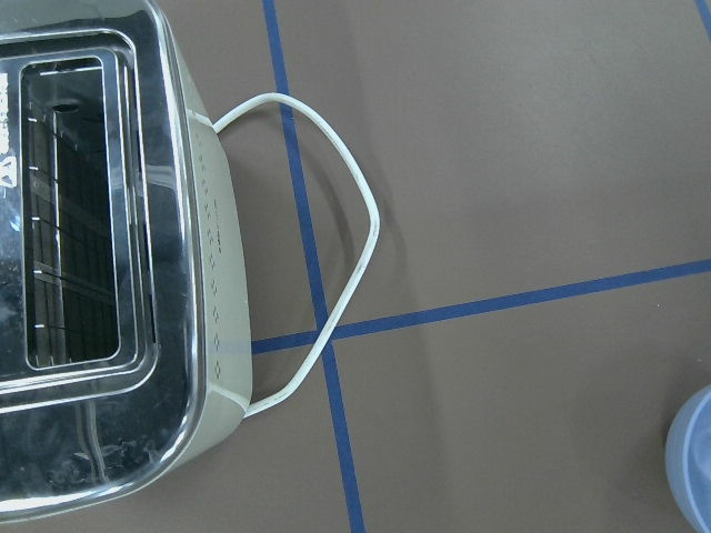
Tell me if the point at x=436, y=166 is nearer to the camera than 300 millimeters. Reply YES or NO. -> NO
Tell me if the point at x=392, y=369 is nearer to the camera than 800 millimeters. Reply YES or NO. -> YES
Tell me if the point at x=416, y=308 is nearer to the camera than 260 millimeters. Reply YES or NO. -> NO
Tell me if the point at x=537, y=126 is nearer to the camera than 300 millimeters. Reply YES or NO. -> NO
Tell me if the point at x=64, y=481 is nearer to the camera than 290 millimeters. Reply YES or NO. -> YES
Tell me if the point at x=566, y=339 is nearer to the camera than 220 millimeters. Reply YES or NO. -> NO
